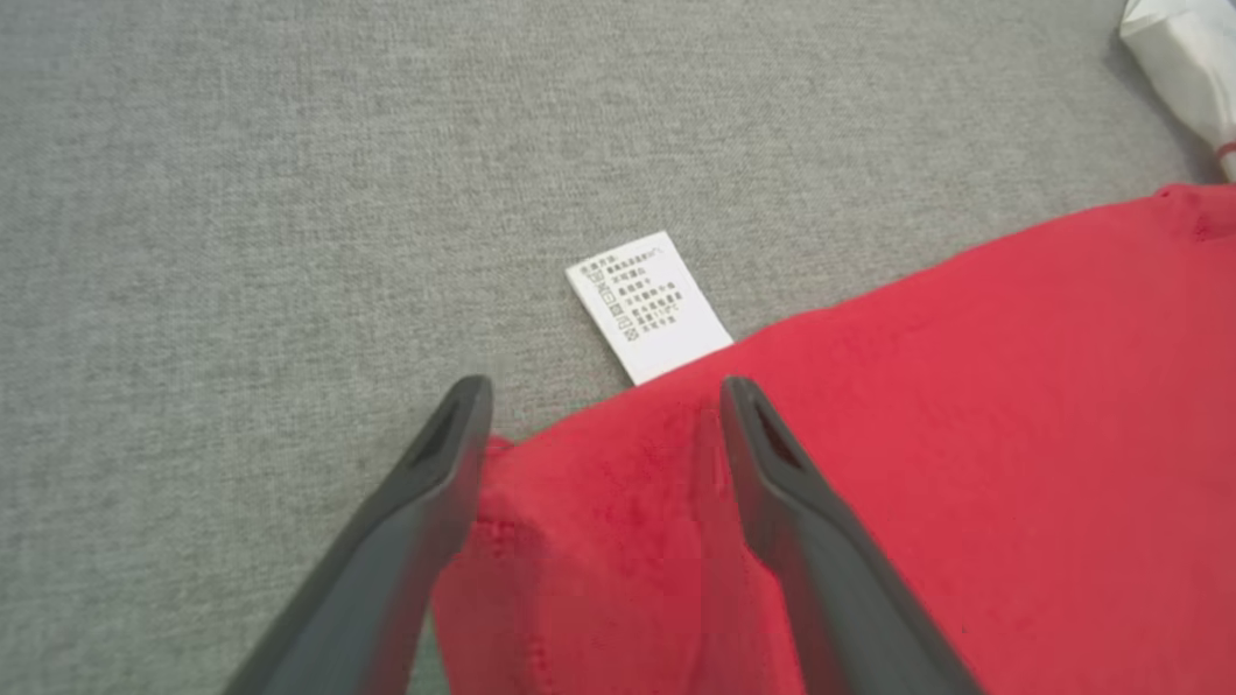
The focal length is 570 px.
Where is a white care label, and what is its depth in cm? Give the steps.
Location: (651, 304)
Endpoints: (612, 248), (684, 364)
Size in the image = sqrt((684 - 612)^2 + (364 - 248)^2) = 137 px
Physical size: about 3.0 cm
Depth = focal length * physical size / size in the image = 570 * 3.0 / 137 = 12.5 cm
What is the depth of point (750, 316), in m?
0.126
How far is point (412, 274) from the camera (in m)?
0.114
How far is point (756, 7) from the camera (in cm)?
15.9
